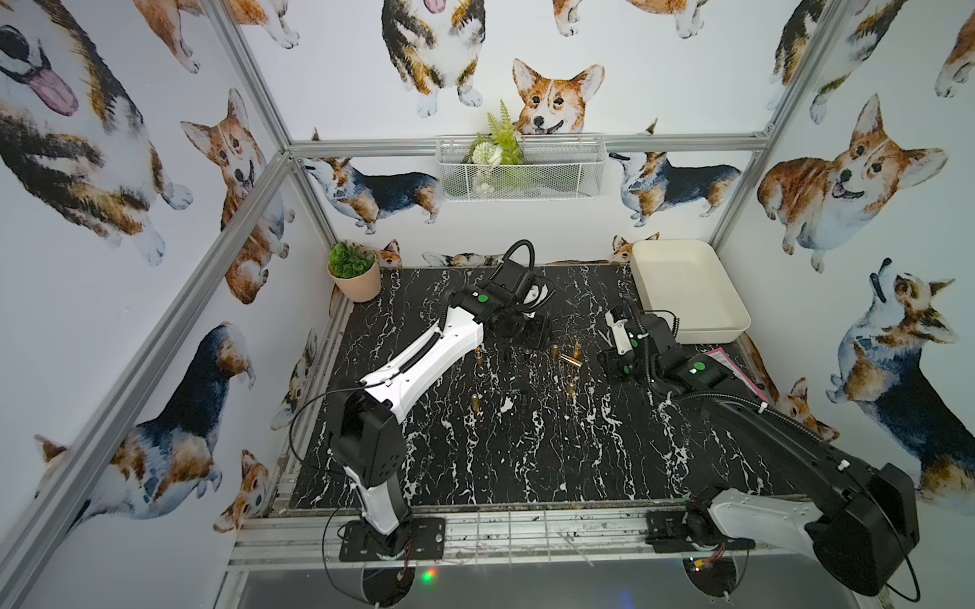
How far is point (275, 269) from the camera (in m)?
0.87
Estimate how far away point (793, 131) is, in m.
0.90
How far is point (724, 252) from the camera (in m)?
1.18
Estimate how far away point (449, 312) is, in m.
0.56
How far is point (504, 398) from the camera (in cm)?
95.1
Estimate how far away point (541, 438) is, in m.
0.88
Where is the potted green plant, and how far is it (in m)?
(355, 268), 1.051 m
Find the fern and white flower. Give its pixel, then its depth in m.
(496, 152), 0.829 m
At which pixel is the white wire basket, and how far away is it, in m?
(483, 166), 0.859 m
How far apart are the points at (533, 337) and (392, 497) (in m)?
0.35
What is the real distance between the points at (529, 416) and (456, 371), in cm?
22.5
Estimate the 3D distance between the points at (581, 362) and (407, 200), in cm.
66.3
